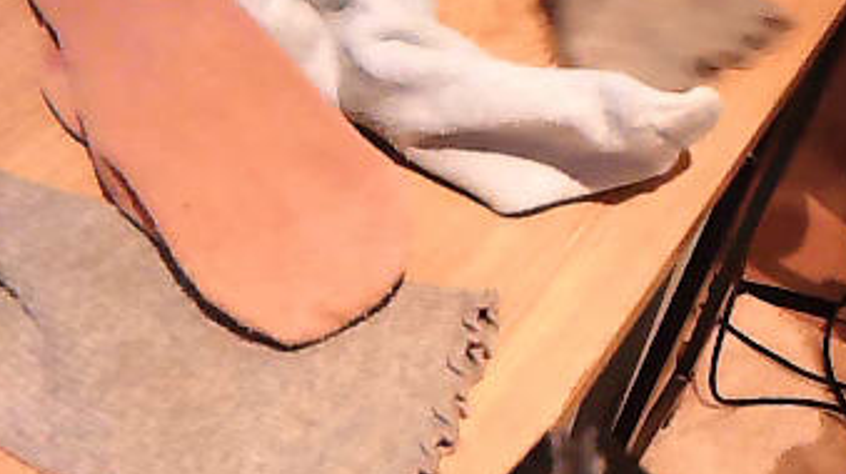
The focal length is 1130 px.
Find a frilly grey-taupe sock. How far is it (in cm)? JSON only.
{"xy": [98, 333], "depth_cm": 28.9}
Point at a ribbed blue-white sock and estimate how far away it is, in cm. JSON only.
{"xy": [447, 86], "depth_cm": 32.9}
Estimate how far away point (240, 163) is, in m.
0.310
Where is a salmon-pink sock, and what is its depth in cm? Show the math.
Location: (198, 108)
Opposite edges: (78, 118), (238, 6)
Size in the image = √((238 - 78)² + (118 - 6)²) = 195 px
True size ≈ 5.4 cm
Depth = focal length · true size / size in the image = 1130 · 5.4 / 195 = 31.3 cm
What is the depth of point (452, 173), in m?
0.342
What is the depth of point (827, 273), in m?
1.360
